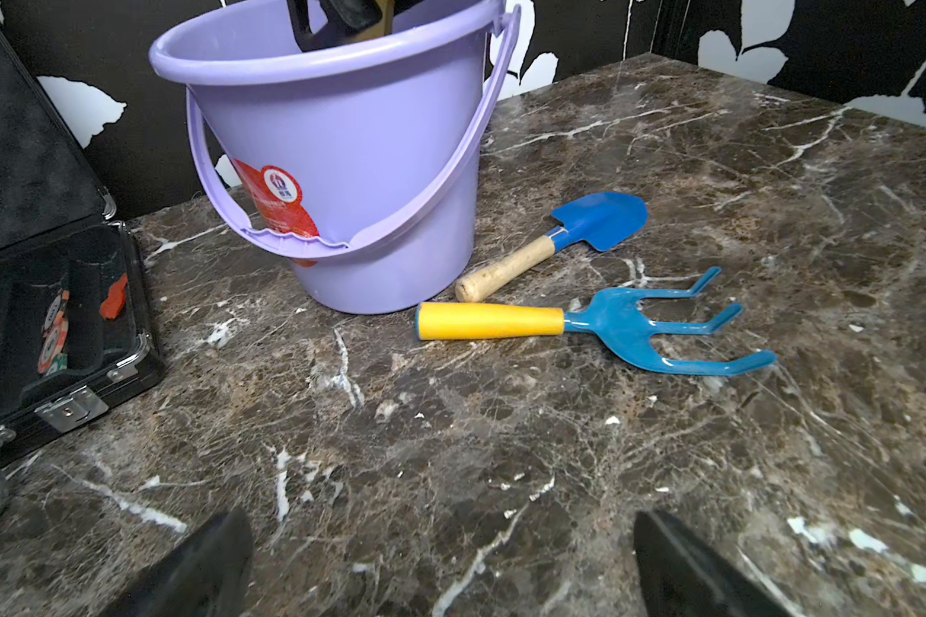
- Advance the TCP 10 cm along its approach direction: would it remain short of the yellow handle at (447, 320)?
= yes
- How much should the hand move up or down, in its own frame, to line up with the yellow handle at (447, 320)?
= 4.8 cm down
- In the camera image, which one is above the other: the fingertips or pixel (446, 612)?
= the fingertips
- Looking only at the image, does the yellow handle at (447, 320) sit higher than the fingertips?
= yes
